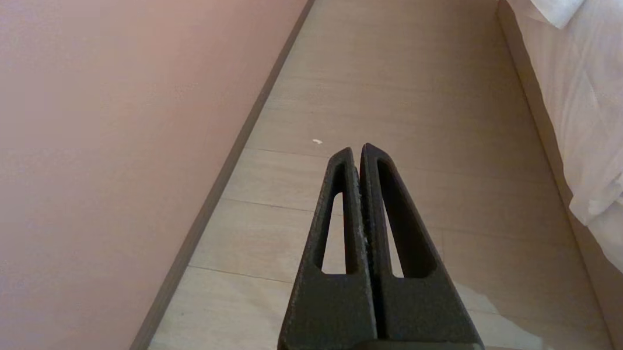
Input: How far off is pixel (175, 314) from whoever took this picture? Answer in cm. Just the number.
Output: 78.9
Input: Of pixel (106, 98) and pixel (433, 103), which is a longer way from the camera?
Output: pixel (433, 103)
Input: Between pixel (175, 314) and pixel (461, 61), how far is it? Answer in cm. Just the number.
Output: 128.0
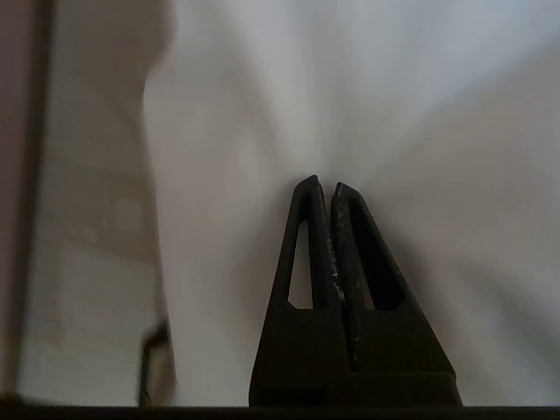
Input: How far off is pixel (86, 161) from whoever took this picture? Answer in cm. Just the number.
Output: 89.5
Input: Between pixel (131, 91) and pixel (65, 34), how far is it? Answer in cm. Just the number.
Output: 19.9
